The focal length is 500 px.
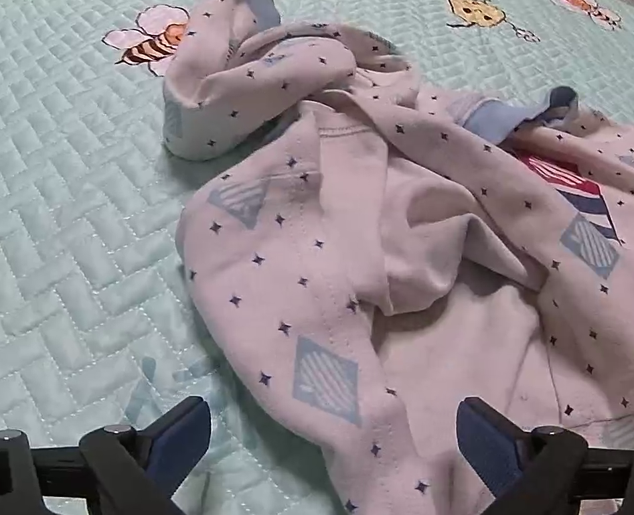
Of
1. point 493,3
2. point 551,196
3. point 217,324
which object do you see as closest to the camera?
point 217,324

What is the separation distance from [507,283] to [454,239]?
0.041 metres

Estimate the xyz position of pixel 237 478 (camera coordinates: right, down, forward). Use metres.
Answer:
(-0.029, 0.079, 0.165)

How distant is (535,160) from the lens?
30.7 centimetres

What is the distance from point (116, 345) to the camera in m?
0.193

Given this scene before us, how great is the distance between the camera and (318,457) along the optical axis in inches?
6.84

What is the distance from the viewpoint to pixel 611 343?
18.1 centimetres

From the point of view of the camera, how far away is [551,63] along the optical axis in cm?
44.3

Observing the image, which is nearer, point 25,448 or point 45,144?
point 25,448

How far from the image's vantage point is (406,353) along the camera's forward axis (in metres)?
0.206

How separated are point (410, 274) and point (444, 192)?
0.051 meters

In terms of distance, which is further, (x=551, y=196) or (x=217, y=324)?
(x=551, y=196)

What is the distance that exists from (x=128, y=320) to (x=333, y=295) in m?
0.089

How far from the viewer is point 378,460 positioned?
0.155m

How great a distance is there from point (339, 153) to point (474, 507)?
16.7 centimetres

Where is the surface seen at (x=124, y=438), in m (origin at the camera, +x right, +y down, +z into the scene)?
(-0.042, 0.038, 0.097)

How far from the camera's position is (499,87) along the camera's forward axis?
0.382 m

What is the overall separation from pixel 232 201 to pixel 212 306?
45mm

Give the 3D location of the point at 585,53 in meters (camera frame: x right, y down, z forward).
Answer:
(0.307, -0.241, 0.486)

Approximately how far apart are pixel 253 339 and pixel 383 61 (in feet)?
0.711

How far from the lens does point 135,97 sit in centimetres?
30.6

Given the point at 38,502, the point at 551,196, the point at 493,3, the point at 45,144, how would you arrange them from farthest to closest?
1. the point at 493,3
2. the point at 45,144
3. the point at 551,196
4. the point at 38,502
